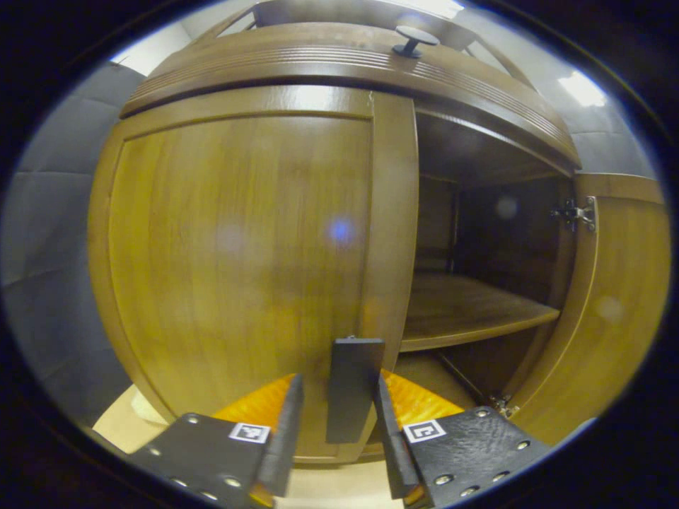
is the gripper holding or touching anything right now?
Its jaws are around a flat black handle, though it's not clear whether they're gripping it tightly.

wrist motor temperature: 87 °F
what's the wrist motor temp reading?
87 °F

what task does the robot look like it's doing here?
It looks like it's opening or closing a cabinet door.

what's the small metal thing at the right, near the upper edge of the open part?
It's a metal door hinge.

Distance of the spot at pixel (431, 204) from the lens? [cm] Reply in plain English.
54.0 cm or so.

Which is further into the scene, the shelf seen at (471, 311) or the spot at pixel (213, 290)? Reply in plain English.
Looks like the shelf seen at (471, 311).

